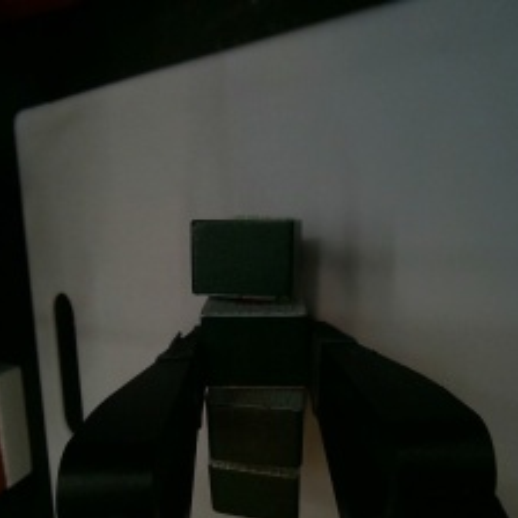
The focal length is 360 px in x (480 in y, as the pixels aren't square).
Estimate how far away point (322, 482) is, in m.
0.188
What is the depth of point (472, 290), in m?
0.146
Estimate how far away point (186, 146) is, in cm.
20.0
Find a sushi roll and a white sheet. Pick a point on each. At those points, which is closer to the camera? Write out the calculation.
Sushi roll: at (246, 260), depth ≈ 12.5 cm
White sheet: at (398, 209), depth ≈ 15.5 cm
Compare the depths: 12.5 < 15.5
Closer to the camera: sushi roll
